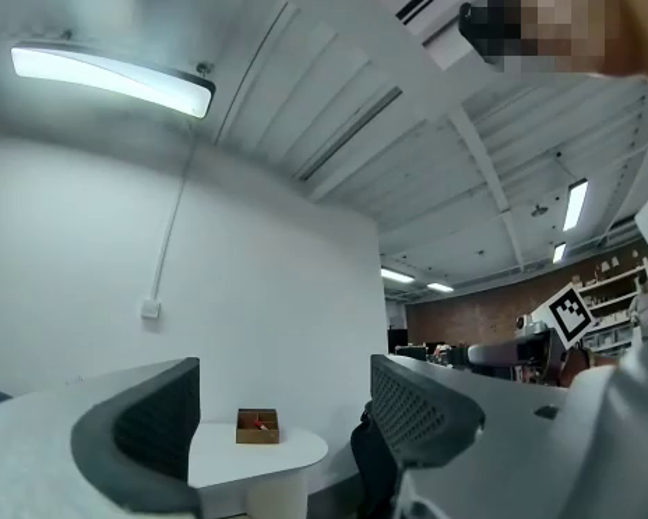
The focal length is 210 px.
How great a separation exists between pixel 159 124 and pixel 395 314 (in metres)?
5.842

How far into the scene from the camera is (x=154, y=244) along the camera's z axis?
95.2 cm

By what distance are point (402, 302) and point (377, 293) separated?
12.819 feet

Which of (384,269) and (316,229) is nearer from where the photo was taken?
(316,229)

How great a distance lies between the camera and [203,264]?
1125 millimetres

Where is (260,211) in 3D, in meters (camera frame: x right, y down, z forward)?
(-0.475, -0.368, 1.516)

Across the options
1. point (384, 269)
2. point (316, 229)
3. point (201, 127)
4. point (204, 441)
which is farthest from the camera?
point (384, 269)

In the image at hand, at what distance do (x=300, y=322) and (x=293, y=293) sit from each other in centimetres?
22.0

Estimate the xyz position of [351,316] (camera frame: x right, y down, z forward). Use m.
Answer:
(0.248, 0.502, 1.859)

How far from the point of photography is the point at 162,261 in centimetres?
96.6

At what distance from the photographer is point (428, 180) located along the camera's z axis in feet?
6.622

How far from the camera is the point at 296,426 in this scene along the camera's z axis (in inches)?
47.98

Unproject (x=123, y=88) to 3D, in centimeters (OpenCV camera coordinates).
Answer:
(-90.5, -82.5, 54.2)

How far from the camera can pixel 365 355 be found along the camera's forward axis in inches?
72.75

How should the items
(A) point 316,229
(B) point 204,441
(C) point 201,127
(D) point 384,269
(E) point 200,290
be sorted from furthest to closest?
1. (D) point 384,269
2. (A) point 316,229
3. (C) point 201,127
4. (E) point 200,290
5. (B) point 204,441

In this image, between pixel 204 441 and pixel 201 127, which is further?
pixel 201 127

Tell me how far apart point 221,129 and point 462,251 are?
14.245 feet

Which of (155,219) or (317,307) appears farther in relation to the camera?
(317,307)

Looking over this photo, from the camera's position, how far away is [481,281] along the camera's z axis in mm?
5307

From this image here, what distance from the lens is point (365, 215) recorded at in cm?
252.8

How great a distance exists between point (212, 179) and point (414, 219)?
2.438 meters

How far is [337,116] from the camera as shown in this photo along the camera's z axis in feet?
4.325

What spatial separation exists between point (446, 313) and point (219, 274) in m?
6.186
